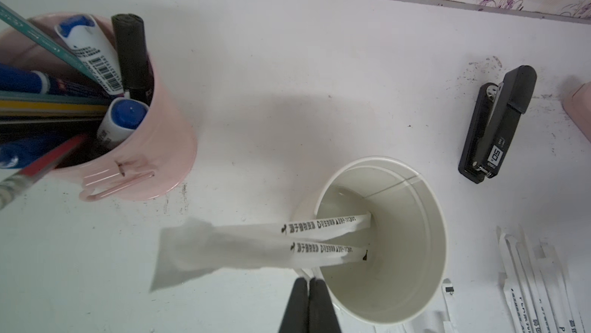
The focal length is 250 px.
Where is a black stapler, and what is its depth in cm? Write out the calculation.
Position in the image: (501, 103)
Edge pixels: (471, 180), (515, 68)
Size in the image = sqrt((515 - 471)^2 + (180 - 68)^2) = 120 px
Physical size ≈ 14.8 cm
Distance = focal length * physical size / size in the image = 250 * 14.8 / 120 = 30.8 cm
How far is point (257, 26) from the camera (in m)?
0.320
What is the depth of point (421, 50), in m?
0.372
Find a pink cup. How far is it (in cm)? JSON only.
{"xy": [138, 172], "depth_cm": 16.6}
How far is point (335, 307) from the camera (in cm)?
7.8
